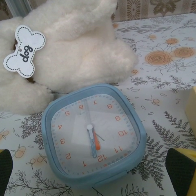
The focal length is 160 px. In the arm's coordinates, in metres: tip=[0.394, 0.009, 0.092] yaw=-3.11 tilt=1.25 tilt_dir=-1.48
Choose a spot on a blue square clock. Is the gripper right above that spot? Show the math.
Blue square clock: pixel (92, 135)
Going straight down, the gripper lands at: (99, 181)
Offset right in the image ≈ -0.004 m
Offset up in the image ≈ 0.039 m
Image right, in the arm's axes = (cos(yaw), sin(yaw)) = (cos(-3.11), sin(-3.11)) = (-1.000, -0.032)
Image up, in the arm's axes = (-sin(yaw), cos(yaw)) = (0.032, -1.000)
Move = offset right · image right + offset up · image up = -0.004 · (-1.000, -0.032) + 0.039 · (0.032, -1.000) = (0.005, -0.039) m
Goal = tip + move = (0.394, 0.009) + (0.005, -0.039) = (0.399, -0.030) m
Length of the move = √(0.005² + (-0.039)²) = 0.039 m
Lined up (within 0.02 m)? 0.039 ≥ 0.02, so no
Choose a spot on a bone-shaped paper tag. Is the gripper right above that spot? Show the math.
Bone-shaped paper tag: pixel (23, 50)
Going straight down, the gripper lands at: (99, 181)
Offset right in the image ≈ -0.068 m
Offset up in the image ≈ 0.120 m
Image right, in the arm's axes = (cos(yaw), sin(yaw)) = (cos(-3.11), sin(-3.11)) = (-1.000, -0.032)
Image up, in the arm's axes = (-sin(yaw), cos(yaw)) = (0.032, -1.000)
Move = offset right · image right + offset up · image up = -0.068 · (-1.000, -0.032) + 0.120 · (0.032, -1.000) = (0.072, -0.118) m
Goal = tip + move = (0.394, 0.009) + (0.072, -0.118) = (0.466, -0.109) m
Length of the move = √(0.072² + (-0.118)²) = 0.138 m
Lined up (within 0.02 m)? 0.138 ≥ 0.02, so no
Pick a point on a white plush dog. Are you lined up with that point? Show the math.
White plush dog: pixel (76, 49)
Going straight down, the gripper lands at: (99, 181)
Offset right in the image ≈ -0.010 m
Offset up in the image ≈ 0.124 m
Image right, in the arm's axes = (cos(yaw), sin(yaw)) = (cos(-3.11), sin(-3.11)) = (-1.000, -0.032)
Image up, in the arm's axes = (-sin(yaw), cos(yaw)) = (0.032, -1.000)
Move = offset right · image right + offset up · image up = -0.010 · (-1.000, -0.032) + 0.124 · (0.032, -1.000) = (0.014, -0.124) m
Goal = tip + move = (0.394, 0.009) + (0.014, -0.124) = (0.408, -0.115) m
Length of the move = √(0.014² + (-0.124)²) = 0.125 m
Lined up (within 0.02 m)? 0.125 ≥ 0.02, so no
